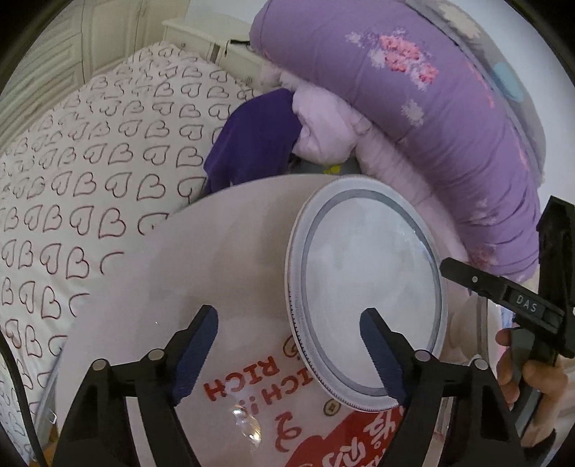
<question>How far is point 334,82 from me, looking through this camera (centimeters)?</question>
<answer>25.1 cm</answer>
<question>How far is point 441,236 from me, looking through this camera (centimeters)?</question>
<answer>42.1 cm</answer>
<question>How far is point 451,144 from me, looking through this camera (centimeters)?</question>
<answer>22.3 cm</answer>
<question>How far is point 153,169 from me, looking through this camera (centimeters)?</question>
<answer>49.0 cm</answer>
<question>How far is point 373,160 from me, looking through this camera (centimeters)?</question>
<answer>35.7 cm</answer>
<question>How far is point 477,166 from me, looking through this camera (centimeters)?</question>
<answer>22.2 cm</answer>
